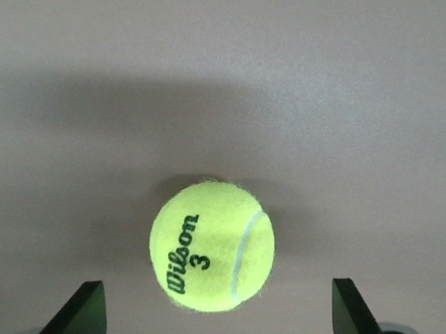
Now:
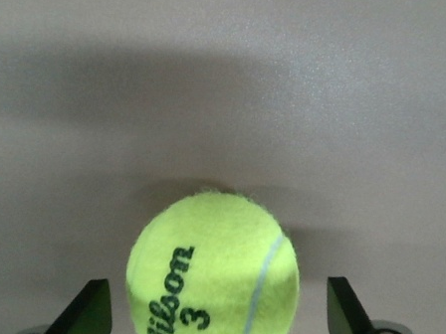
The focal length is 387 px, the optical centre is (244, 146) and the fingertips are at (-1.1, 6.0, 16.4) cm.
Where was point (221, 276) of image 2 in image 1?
[217, 233]
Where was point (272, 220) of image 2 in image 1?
[254, 199]
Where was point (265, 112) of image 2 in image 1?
[250, 123]
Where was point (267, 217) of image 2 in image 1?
[250, 197]
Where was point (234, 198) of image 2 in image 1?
[227, 184]
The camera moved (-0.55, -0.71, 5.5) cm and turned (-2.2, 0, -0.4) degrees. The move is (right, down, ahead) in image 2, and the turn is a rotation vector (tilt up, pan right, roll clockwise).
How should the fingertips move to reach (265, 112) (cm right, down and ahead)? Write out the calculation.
Match in image 1: (250, 123)
Lens distortion: small
Corrected for the turn = (250, 123) rotated by (2.2, 0, 0.4) degrees = (250, 108)
Shift in x = 250 − 265 = -15 px
Pixels from centre = 250 − 244 = 6 px
Depth = (focal length × move right − pixels from centre × move ahead) / shift = (387 × (-0.55) − 6 × 5.5) / (-15) = (-212.85 − 33) / (-15) = -245.85 / (-15) = 16.4 cm
Right of the camera = (x − centre x) × depth / focal length = (265 − 244) × 16.4 / 387 = 0.9 cm
Down from the camera = (y − centre y) × depth / focal length = (112 − 146) × 16.4 / 387 = -1.4 cm
From the fingertips = (right, down, depth) − fingertips = (0.9, -1.4, 16.4) − (-1.1, 6.0, 16.4) = (2.0, -7.4, 0.0) cm
If I closed now, would that point be between the fingertips? no
